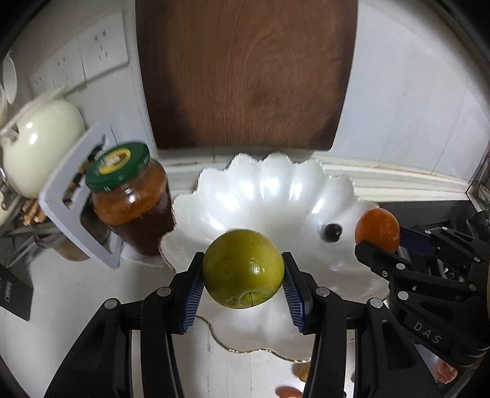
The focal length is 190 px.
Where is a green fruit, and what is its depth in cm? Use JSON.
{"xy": [242, 264], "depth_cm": 8.9}
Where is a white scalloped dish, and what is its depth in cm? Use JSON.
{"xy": [279, 198], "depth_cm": 30.5}
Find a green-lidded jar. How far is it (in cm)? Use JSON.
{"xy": [128, 184], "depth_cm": 16.2}
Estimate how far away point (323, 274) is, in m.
0.227
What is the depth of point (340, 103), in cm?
20.1
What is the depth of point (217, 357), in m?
0.167
